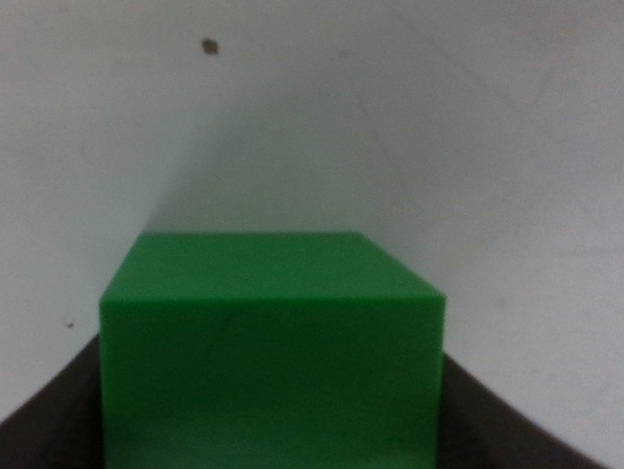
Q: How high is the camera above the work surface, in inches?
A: 5.7
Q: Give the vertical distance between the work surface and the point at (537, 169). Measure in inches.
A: 0.0
